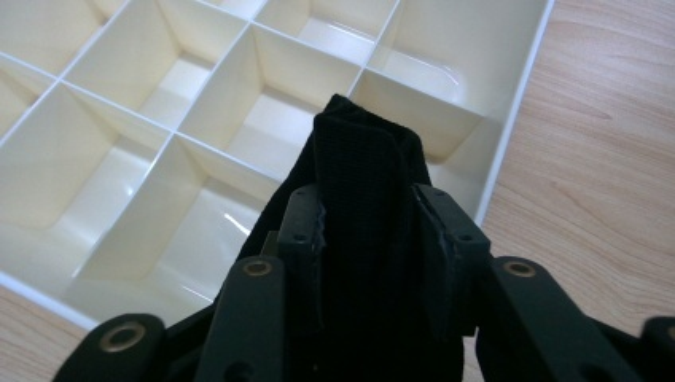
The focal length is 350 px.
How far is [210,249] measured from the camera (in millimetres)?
171

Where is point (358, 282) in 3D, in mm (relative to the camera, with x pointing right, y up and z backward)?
(6, -23, -86)

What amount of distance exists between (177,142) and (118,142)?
68mm

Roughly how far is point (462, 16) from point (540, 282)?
0.16 metres

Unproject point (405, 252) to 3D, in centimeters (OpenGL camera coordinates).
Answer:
(1.7, -1.6, -8.8)

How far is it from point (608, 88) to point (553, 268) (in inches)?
4.93

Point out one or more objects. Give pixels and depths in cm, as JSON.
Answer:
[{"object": "black folded cloth", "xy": [362, 159], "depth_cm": 9.1}]

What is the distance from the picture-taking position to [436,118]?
16.0cm

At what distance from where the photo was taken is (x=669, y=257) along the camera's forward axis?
181mm

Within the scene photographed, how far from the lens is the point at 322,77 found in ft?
0.56

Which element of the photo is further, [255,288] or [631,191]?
[631,191]

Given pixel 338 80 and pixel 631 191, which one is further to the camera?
pixel 631 191

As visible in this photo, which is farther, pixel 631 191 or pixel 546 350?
pixel 631 191

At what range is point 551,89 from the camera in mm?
213

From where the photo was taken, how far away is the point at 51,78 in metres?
0.15

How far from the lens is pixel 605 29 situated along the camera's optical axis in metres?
0.23

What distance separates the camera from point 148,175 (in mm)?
134

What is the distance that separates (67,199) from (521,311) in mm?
203
